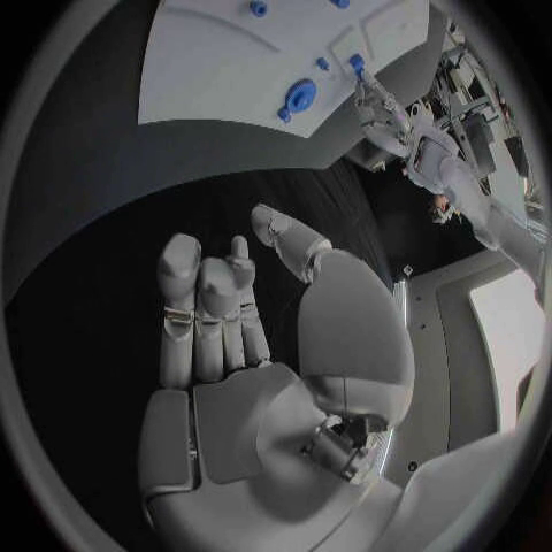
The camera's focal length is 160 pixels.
How far from the camera would you say point x=304, y=117 is, in mm? No need to be exact. Answer in JSON.
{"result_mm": 271}

what's the gap in depth from point x=227, y=104 to point x=339, y=150
Measure in mm. No need to be exact. Answer in JSON.
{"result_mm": 428}

Depth-wise, how much farther is point x=283, y=116 than point x=190, y=127, in mm? No need to be exact. Answer in JSON.
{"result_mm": 61}

nearer the camera? point x=248, y=166 or point x=162, y=143
Answer in JSON.
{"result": "point x=162, y=143"}

